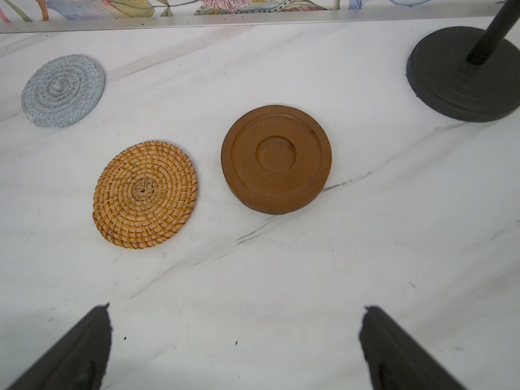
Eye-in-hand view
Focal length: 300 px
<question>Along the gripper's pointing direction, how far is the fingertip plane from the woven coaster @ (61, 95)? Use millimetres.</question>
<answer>302mm</answer>
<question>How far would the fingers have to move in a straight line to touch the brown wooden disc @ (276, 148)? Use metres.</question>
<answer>0.221m</answer>
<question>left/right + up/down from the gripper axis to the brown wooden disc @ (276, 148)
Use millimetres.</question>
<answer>right: 39mm, then down: 37mm</answer>
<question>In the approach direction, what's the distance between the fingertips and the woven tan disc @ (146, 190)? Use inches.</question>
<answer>7.5in</answer>
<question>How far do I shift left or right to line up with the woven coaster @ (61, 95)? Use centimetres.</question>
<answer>left: 22.1cm</answer>
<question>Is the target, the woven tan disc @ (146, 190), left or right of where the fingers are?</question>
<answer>left</answer>
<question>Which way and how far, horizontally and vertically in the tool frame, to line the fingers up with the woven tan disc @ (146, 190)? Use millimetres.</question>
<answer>left: 92mm, then down: 71mm</answer>
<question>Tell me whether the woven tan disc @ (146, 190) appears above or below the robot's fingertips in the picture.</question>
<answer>above</answer>
